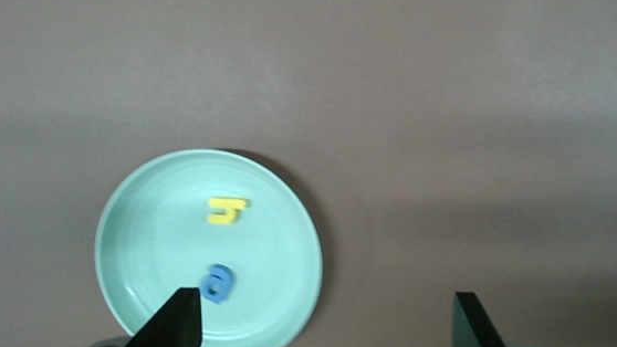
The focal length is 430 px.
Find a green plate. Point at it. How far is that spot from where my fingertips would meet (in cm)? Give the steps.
Where the fingertips would meet: at (328, 312), depth: about 16.4 cm
Green plate: at (164, 233), depth: about 39.3 cm
Forward = object depth - fingertip depth = 39.3 - 16.4 = 22.9 cm
Right of the fingertips: about -16.6 cm
Down from the fingertips: about 1.5 cm
Distance = sqrt(forward^2 + right^2 + down^2) = sqrt(22.9^2 + (-16.6)^2 + 1.5^2) = 28.3 cm
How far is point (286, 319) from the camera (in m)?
0.383
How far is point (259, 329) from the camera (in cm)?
39.1
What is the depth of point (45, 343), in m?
0.412
